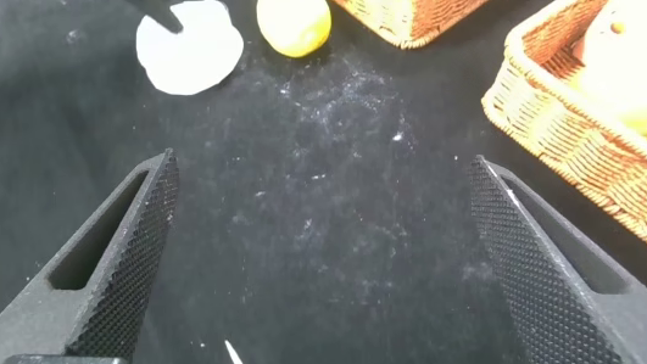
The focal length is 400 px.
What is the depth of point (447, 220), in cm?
29.3
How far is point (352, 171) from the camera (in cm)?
32.6
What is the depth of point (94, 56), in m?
0.443
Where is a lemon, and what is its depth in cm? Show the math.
Location: (293, 10)
Edges: (262, 32), (324, 1)
Size in pixels = sqrt((324 - 262)**2 + (32 - 1)**2) = 69 px
True size ~ 6.4 cm
Distance = focal length * true size / size in pixels = 400 * 6.4 / 69 = 37.1 cm
